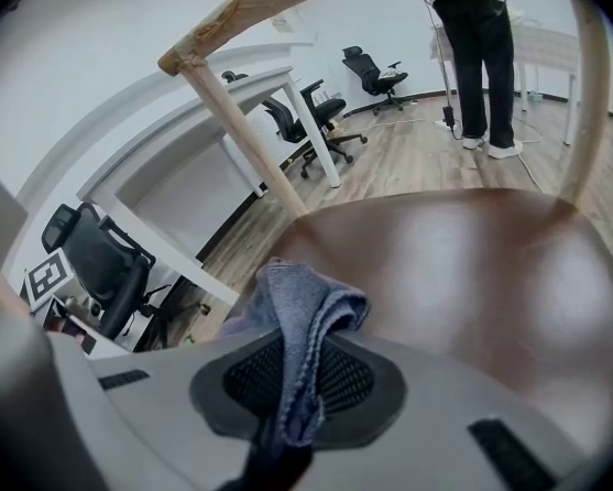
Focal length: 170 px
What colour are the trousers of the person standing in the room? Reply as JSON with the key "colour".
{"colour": "black"}

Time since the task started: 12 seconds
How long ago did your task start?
Your task started 12 seconds ago.

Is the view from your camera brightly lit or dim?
The room is brightly lit.

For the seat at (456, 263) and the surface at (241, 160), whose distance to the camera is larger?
The surface at (241, 160)

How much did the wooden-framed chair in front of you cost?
Can't tell from the photo.

